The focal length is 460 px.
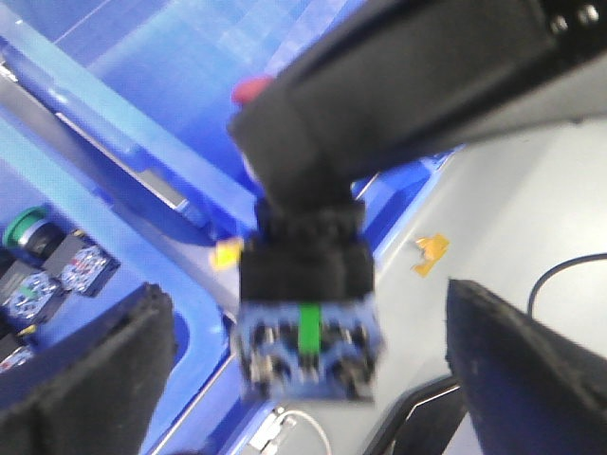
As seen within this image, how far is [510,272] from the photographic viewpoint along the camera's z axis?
1.214 metres

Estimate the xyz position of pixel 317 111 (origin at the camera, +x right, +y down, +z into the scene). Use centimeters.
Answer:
(0.2, -1.8, 8.7)

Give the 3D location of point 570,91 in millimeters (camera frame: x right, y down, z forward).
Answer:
(46, -20, 81)

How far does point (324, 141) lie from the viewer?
89 mm

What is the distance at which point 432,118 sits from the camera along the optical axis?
8.3cm

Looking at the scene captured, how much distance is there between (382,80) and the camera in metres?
0.084

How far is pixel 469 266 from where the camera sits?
1.220m

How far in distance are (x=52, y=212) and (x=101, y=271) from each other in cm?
6.4

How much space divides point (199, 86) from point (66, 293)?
8.54 inches

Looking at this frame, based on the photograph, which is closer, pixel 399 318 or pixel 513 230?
pixel 399 318

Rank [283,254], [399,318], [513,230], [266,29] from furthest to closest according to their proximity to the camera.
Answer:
[513,230] > [399,318] > [266,29] > [283,254]

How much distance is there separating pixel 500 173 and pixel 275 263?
1.340 metres

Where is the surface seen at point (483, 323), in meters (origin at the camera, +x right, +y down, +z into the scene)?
(0.035, 0.023, 0.091)

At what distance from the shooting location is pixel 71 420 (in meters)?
0.072

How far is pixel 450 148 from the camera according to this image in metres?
0.087

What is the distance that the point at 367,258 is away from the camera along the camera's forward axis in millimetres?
121

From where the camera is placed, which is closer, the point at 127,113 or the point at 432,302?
the point at 127,113

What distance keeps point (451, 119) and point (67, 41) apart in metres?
0.452

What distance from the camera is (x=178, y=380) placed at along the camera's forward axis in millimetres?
213

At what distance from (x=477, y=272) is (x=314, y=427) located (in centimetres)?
58.0

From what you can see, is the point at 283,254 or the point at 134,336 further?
the point at 283,254

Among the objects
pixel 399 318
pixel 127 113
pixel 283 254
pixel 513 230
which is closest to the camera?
pixel 283 254

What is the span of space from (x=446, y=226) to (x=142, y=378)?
124.1cm
